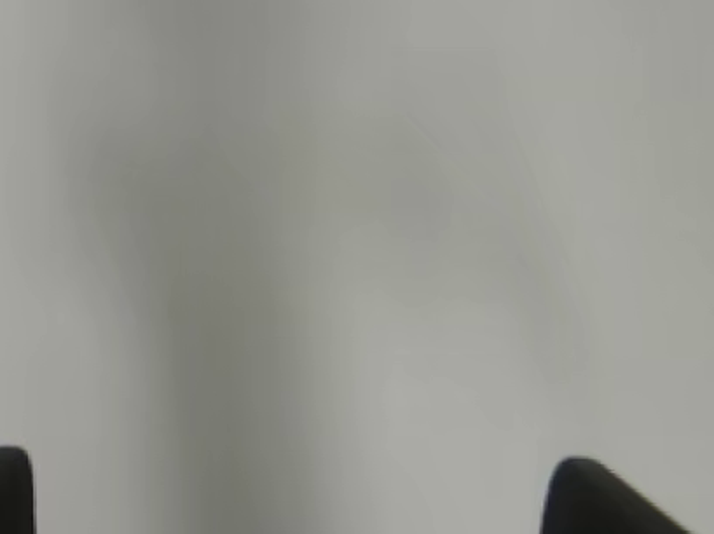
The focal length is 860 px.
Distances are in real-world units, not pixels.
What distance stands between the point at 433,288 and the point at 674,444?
0.088 m

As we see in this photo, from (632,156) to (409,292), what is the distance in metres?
0.083

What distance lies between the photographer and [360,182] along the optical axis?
0.958 feet

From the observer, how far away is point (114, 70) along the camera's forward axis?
0.300 meters

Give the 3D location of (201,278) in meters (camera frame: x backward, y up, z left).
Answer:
(-0.294, -0.004, 0.054)

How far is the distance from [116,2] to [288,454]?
6.71 inches

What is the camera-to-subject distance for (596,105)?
0.288 m

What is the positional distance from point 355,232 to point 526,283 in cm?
5.8

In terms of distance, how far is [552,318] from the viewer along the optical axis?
0.936 feet

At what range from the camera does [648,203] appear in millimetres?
285

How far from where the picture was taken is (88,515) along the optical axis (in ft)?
0.959

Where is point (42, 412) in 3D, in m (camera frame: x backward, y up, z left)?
(-0.295, -0.051, 0.111)

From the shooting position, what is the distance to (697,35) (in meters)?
0.287

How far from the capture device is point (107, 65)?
11.82 inches

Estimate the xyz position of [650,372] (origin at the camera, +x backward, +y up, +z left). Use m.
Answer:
(-0.283, -0.033, -0.092)

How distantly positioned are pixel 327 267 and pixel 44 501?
0.129m

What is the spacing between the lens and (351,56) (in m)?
0.294

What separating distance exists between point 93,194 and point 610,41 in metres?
0.181
